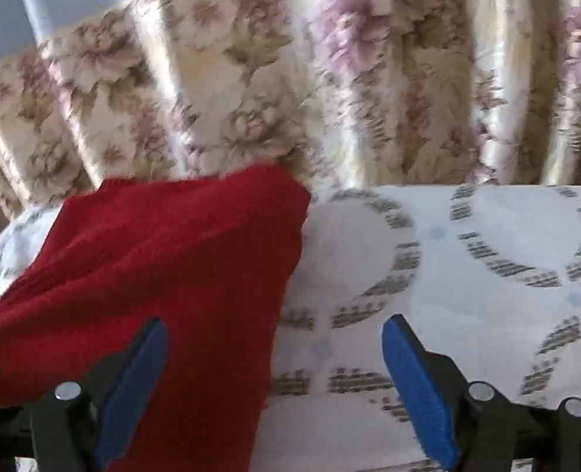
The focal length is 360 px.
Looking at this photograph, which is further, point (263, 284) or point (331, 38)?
point (331, 38)

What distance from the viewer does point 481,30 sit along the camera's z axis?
337 mm

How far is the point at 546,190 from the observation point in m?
0.32

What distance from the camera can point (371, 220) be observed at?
12.97 inches

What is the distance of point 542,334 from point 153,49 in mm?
526

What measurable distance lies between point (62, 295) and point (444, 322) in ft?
0.83

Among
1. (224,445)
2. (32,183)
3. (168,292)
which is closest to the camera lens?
(224,445)

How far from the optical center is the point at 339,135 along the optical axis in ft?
1.50

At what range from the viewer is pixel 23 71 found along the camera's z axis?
0.50 metres

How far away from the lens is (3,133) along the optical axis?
0.52 metres

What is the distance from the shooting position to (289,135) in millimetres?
560

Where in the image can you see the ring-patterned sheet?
[536,306]

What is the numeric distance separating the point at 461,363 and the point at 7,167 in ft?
2.91

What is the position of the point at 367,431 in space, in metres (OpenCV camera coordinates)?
(0.047, 0.117, 0.188)

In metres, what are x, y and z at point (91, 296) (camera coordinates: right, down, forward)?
(-0.115, 0.037, 0.185)

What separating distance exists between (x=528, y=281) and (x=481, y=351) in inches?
3.15

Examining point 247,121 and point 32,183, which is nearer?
point 247,121

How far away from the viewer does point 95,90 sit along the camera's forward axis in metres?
0.51
